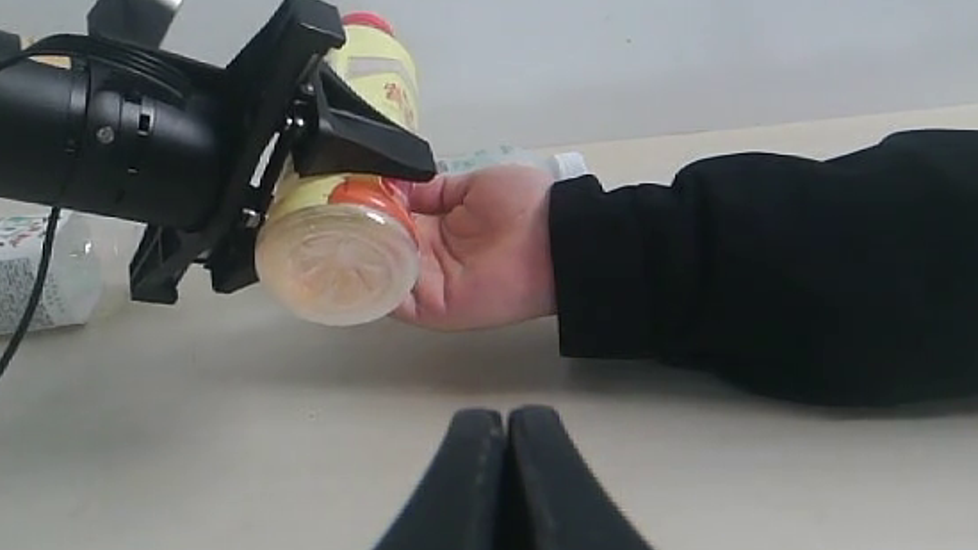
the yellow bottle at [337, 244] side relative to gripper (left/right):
Left
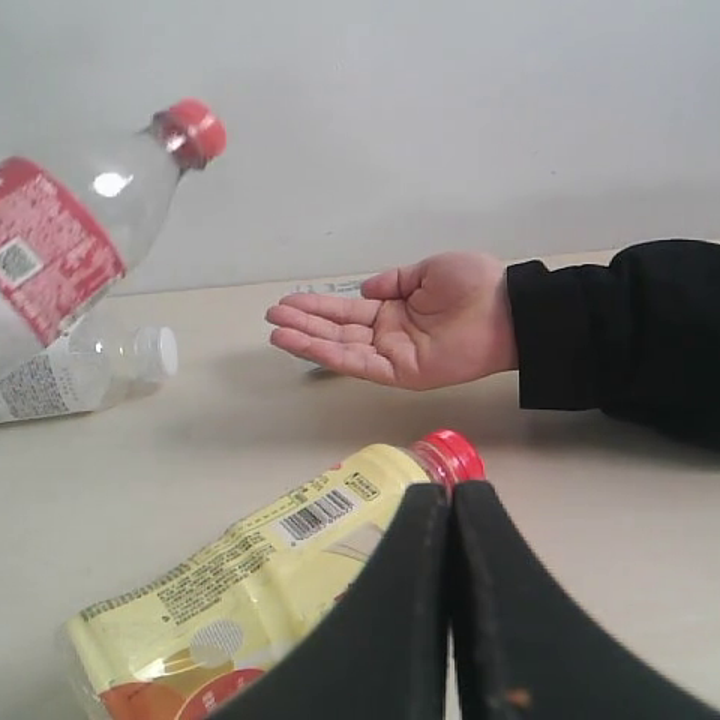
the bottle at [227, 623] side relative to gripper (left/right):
Left
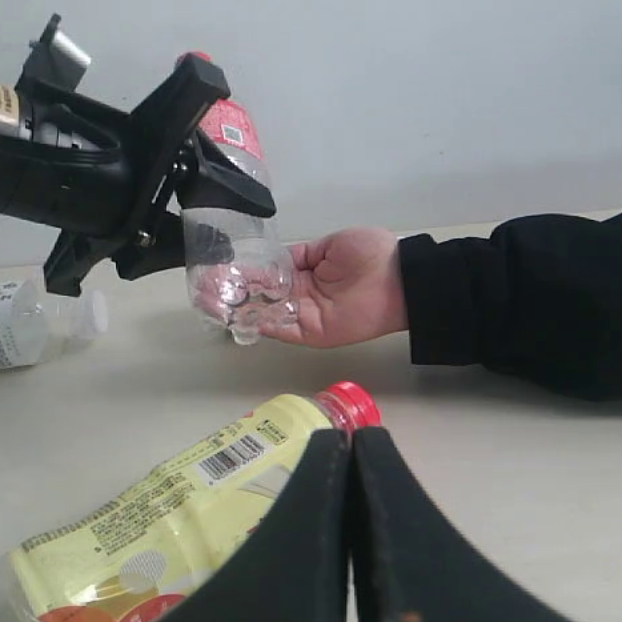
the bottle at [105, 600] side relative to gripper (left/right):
Left
